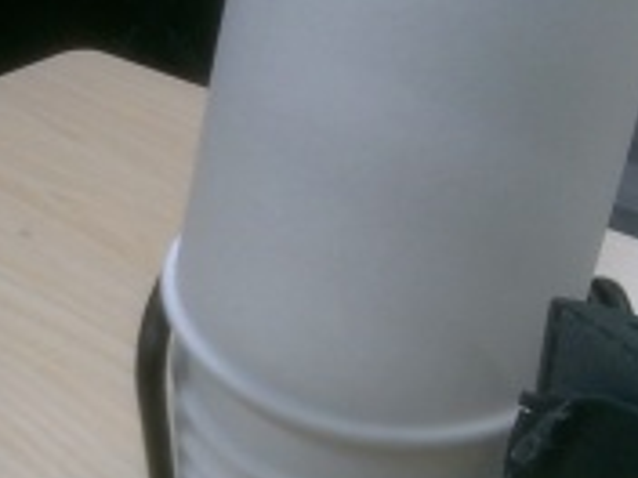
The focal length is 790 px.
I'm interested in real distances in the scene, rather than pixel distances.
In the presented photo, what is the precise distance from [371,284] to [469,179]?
0.023 m

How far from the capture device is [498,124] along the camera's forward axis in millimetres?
121

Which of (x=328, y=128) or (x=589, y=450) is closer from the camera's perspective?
(x=589, y=450)

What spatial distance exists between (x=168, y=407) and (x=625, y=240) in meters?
0.333

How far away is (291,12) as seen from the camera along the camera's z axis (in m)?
0.121

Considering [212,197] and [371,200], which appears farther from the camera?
[212,197]

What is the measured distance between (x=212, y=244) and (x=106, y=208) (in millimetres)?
299

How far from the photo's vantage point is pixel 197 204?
0.510 feet

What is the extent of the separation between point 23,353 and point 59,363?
0.019 m

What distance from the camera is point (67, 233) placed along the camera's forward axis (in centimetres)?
41.0

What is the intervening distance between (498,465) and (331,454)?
3.0 centimetres

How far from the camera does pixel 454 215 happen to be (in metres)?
0.127

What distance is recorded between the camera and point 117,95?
0.551 m

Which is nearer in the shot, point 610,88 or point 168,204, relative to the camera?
point 610,88

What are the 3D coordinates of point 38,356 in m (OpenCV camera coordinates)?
(-0.124, 0.052, 0.332)

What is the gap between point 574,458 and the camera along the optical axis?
94 millimetres

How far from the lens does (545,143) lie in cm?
12.5

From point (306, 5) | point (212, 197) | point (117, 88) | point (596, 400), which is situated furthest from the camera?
point (117, 88)

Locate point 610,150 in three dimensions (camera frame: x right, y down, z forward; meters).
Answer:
(0.045, -0.014, 0.135)

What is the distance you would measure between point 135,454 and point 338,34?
0.221 metres

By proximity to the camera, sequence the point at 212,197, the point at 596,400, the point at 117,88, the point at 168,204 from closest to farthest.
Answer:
the point at 596,400, the point at 212,197, the point at 168,204, the point at 117,88

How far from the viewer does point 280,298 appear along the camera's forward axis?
0.143 m

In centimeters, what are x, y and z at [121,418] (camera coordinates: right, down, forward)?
(-8.0, 7.3, 30.7)
